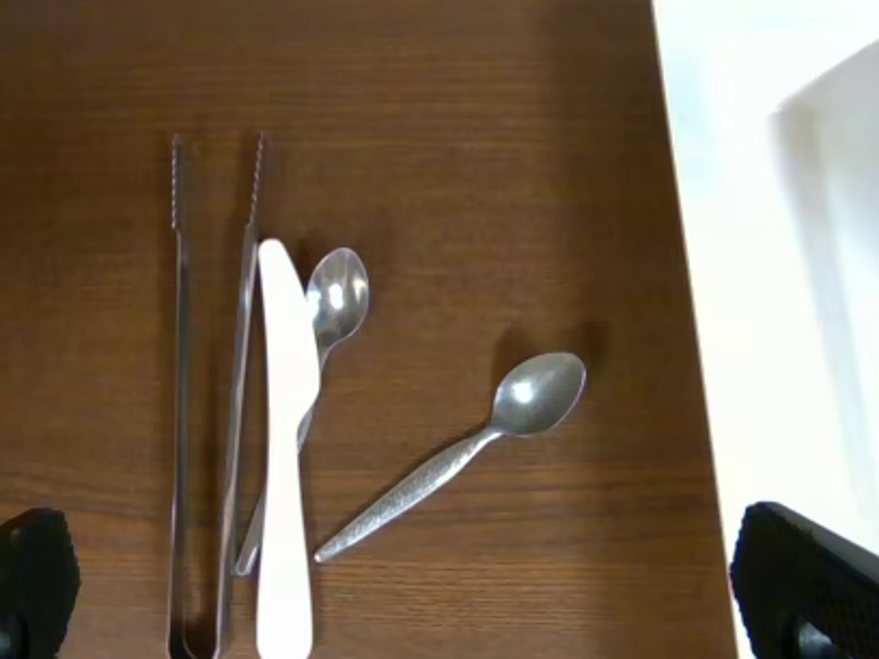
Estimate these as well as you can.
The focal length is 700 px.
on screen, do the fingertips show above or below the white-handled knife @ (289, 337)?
In the frame, the fingertips are below the white-handled knife @ (289, 337).
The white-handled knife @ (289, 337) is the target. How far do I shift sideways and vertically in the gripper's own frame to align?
Go 2.0 inches left and 3.0 inches down.
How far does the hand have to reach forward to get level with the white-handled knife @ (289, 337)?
Still 7.6 inches.
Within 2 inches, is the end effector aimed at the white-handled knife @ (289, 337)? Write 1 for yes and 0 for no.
0
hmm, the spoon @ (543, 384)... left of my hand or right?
right
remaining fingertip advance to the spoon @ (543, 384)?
Close to 6.5 inches.
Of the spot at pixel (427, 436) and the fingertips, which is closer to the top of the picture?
The spot at pixel (427, 436) is nearer the top of the picture than the fingertips.
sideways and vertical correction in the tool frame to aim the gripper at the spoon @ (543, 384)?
Move 2.1 inches right and 3.2 inches down.
